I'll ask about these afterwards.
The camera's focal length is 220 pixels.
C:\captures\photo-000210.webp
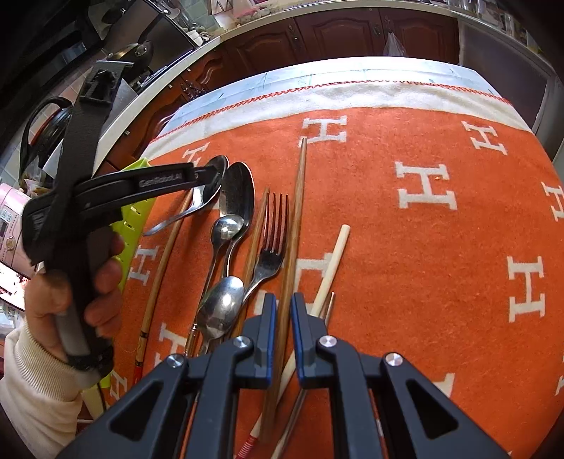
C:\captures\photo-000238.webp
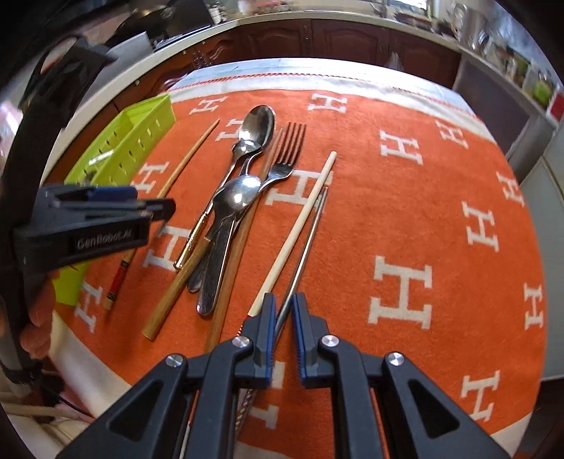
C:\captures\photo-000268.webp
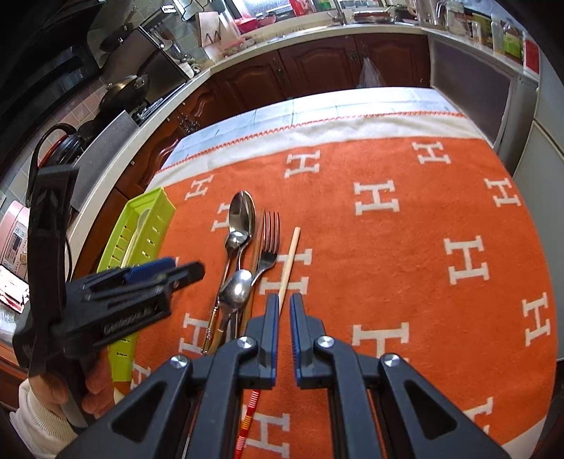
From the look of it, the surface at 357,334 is 0.151 metres from the camera.
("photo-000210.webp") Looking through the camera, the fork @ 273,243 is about 0.148 metres away.
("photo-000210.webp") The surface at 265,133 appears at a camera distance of 0.215 metres.
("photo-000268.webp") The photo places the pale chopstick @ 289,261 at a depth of 0.202 metres.
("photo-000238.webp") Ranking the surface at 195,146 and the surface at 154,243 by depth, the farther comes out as the surface at 195,146.
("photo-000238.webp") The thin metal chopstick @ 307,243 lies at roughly 0.145 metres from the camera.
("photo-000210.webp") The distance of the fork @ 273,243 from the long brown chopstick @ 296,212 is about 0.029 metres.
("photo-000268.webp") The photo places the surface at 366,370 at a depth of 0.064 metres.
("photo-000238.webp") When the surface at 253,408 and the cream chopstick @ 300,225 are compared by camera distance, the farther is the cream chopstick @ 300,225.
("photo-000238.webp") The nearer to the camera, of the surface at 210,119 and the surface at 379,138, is the surface at 379,138.
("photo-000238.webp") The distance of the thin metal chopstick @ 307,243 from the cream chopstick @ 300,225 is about 0.014 metres.
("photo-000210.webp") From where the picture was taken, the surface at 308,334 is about 0.085 metres away.
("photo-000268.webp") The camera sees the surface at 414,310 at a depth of 0.143 metres.
